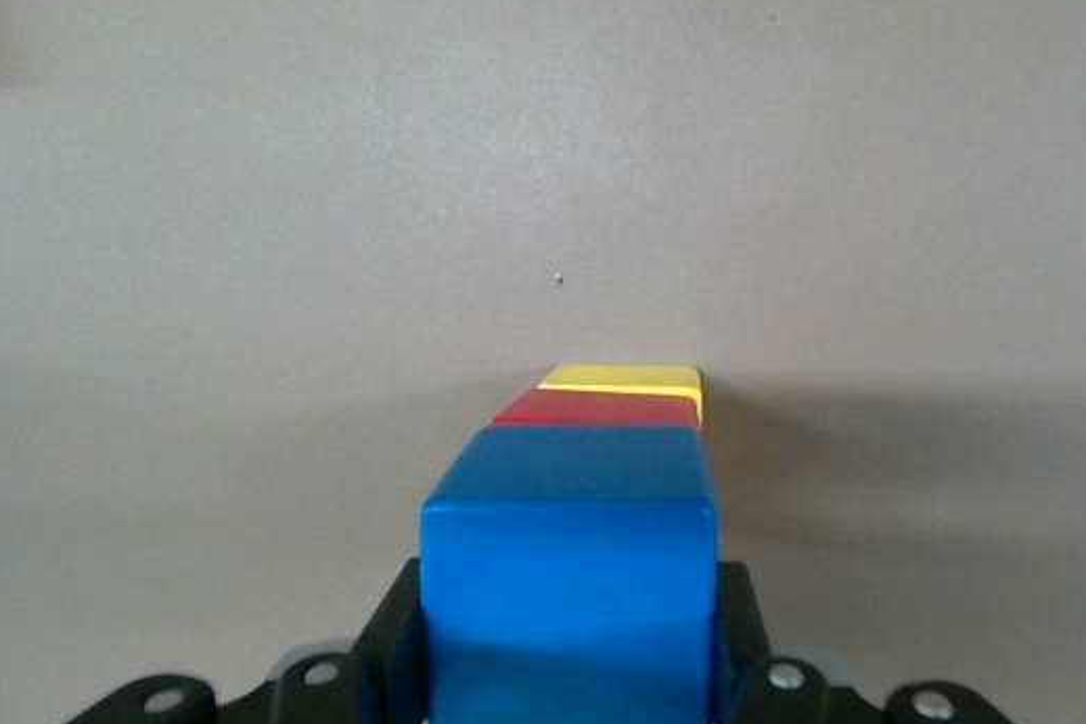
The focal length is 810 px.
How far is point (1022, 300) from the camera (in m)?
0.28
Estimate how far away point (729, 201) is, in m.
0.28
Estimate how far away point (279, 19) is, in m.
0.28
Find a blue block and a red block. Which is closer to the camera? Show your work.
Blue block: pixel (568, 534), depth ≈ 13.0 cm
Red block: pixel (538, 404), depth ≈ 21.0 cm
Depths: 13.0 < 21.0
Closer to the camera: blue block
